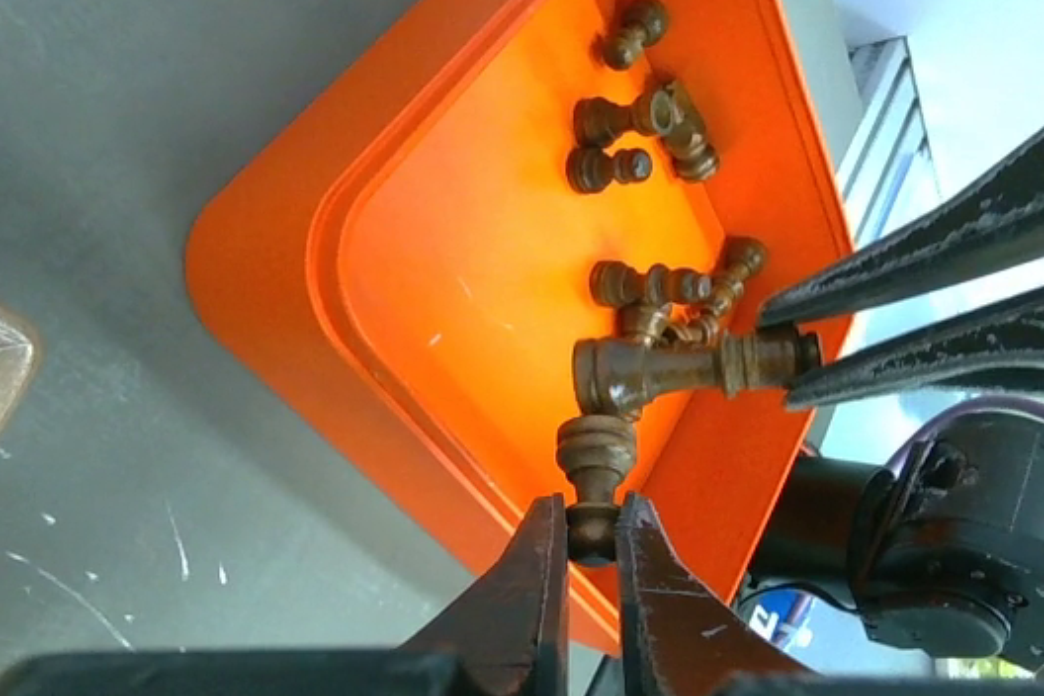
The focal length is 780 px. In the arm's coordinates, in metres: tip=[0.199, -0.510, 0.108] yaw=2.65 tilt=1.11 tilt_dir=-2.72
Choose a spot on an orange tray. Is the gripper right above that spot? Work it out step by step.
Orange tray: at (394, 260)
Spot straight below the gripper: (454, 493)
Gap right in the picture ~ 0.014 m (measured parallel to the ground, though from here the point appears left of the landing spot)
Gap up in the picture ~ 0.058 m
Picture right, in the arm's axes = (cos(yaw), sin(yaw)) = (cos(2.65), sin(2.65)) = (-0.882, 0.472)
Picture up, in the arm's axes = (-sin(yaw), cos(yaw)) = (-0.472, -0.882)
Move = gap right * picture right + gap up * picture up = 0.014 * (-0.882, 0.472) + 0.058 * (-0.472, -0.882) = (-0.040, -0.045) m
Target = tip + move = (0.199, -0.510) + (-0.040, -0.045) = (0.159, -0.555) m
Distance to move = sqrt((-0.040)**2 + (-0.045)**2) = 0.060 m
Lined up (within 0.02 m)? 0.060 >= 0.02, so no
